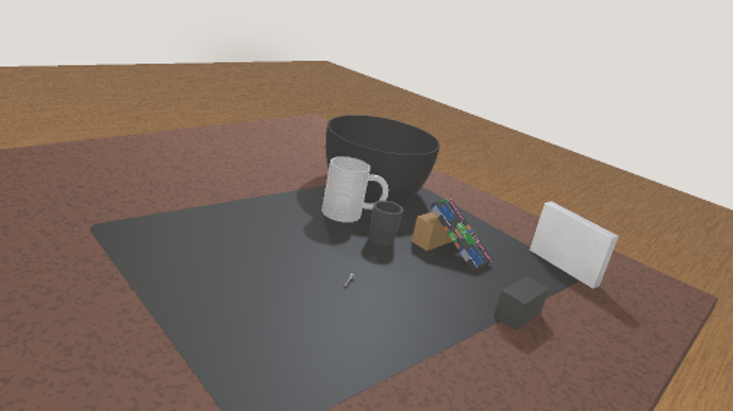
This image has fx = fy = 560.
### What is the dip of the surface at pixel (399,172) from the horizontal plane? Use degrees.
around 82°

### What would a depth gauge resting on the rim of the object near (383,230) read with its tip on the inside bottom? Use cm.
around 5.2 centimetres

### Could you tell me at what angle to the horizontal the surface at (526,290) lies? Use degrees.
around 0°

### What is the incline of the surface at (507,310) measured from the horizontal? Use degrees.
around 90°

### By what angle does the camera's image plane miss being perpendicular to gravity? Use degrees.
around 66°

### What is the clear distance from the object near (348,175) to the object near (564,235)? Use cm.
around 24.7 centimetres

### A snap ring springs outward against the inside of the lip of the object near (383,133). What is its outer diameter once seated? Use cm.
around 20.1 centimetres

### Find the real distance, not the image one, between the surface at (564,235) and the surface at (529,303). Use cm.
around 21.0 centimetres

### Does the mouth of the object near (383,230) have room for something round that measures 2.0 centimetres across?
yes

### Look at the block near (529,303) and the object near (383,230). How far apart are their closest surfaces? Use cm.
around 19.2 centimetres

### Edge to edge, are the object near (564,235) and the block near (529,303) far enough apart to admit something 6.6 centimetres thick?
yes

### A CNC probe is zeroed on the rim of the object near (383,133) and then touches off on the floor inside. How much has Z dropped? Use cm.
around 9.9 centimetres

